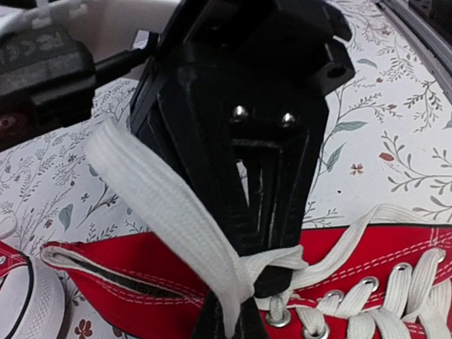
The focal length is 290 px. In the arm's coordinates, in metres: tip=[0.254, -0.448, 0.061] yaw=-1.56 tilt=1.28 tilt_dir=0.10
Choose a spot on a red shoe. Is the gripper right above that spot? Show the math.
Red shoe: pixel (14, 307)
Spot straight below the gripper: (229, 297)
Error right in the image ≈ -0.140 m
Error up in the image ≈ -0.007 m
Image right, in the arm's axes = (cos(yaw), sin(yaw)) = (cos(-1.56), sin(-1.56)) = (0.011, -1.000)
Image up, in the arm's axes = (-sin(yaw), cos(yaw)) = (1.000, 0.011)
Move = error right × image right + error up × image up = -0.140 × (0.011, -1.000) + (-0.007) × (1.000, 0.011) = (-0.009, 0.140) m
New position = tip + move = (0.254, -0.448) + (-0.009, 0.140) = (0.245, -0.308) m
Distance to move = √((-0.009)² + 0.140²) = 0.140 m
Lined up (within 0.02 m)? 0.140 ≥ 0.02, so no
